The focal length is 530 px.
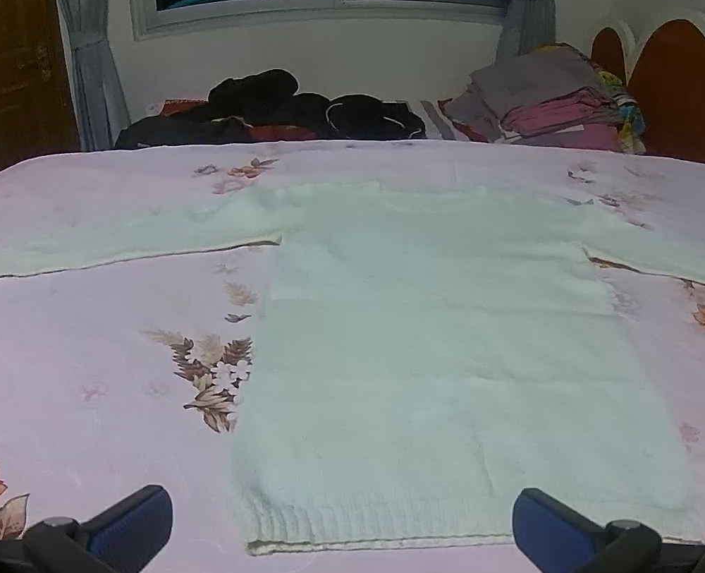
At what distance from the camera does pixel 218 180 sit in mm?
768

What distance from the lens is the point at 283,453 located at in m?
0.363

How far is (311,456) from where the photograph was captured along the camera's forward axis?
14.25 inches

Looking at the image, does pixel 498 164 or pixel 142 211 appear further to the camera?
pixel 498 164

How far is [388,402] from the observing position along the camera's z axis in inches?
16.03

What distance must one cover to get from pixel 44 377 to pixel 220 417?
0.611 ft

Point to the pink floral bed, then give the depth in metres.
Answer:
(40, 383), 0.415 metres

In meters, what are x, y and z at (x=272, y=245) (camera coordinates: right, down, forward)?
(-0.094, -0.049, 0.617)

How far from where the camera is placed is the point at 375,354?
1.497ft

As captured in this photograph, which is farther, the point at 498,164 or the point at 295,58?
the point at 295,58

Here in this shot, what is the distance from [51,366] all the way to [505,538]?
416mm

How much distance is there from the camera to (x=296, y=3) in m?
2.035

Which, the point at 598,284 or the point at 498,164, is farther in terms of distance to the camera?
the point at 498,164

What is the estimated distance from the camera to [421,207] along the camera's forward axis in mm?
699

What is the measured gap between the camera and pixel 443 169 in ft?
2.682

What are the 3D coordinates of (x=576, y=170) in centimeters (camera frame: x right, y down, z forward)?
(39.1, -21.5, 85.5)

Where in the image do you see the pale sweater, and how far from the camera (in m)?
(449, 369), 0.440 m

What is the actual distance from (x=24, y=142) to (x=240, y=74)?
1.114 m

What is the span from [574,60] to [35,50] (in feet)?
7.542
